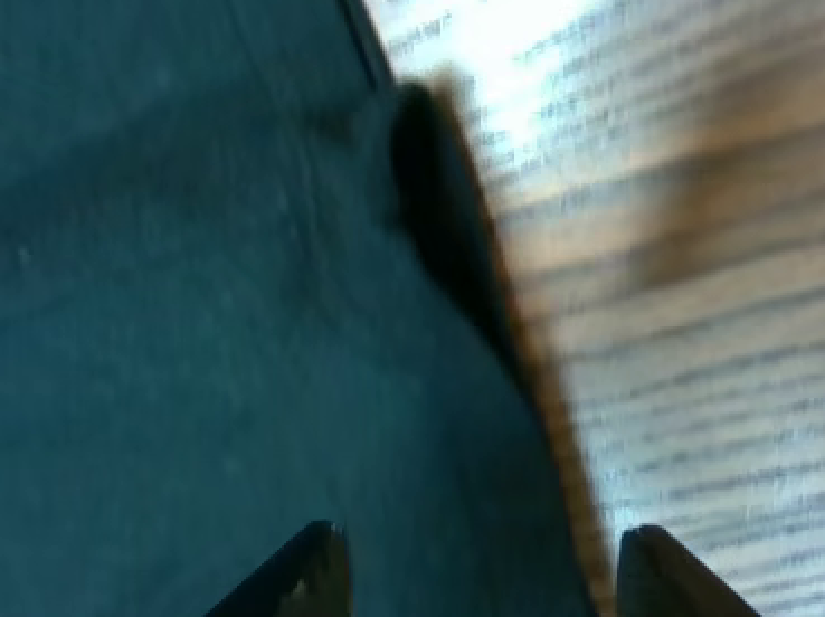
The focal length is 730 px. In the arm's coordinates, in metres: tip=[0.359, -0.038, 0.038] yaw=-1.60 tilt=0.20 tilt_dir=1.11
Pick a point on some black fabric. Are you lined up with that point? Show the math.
Black fabric: at (133, 354)
Going straight down, the gripper lands at: (524, 400)
Offset right in the image ~ -0.084 m
Offset up in the image ~ 0.002 m
Image right, in the arm's axes = (cos(yaw), sin(yaw)) = (cos(-1.60), sin(-1.60)) = (-0.029, -1.000)
Image up, in the arm's axes = (-sin(yaw), cos(yaw)) = (1.000, -0.029)
Move = offset right * image right + offset up * image up = -0.084 * (-0.029, -1.000) + 0.002 * (1.000, -0.029) = (0.004, 0.084) m
New position = tip + move = (0.359, -0.038) + (0.004, 0.084) = (0.363, 0.046) m
Distance to move = sqrt(0.004**2 + 0.084**2) = 0.084 m
Lined up (within 0.02 m)? 0.084 >= 0.02, so no
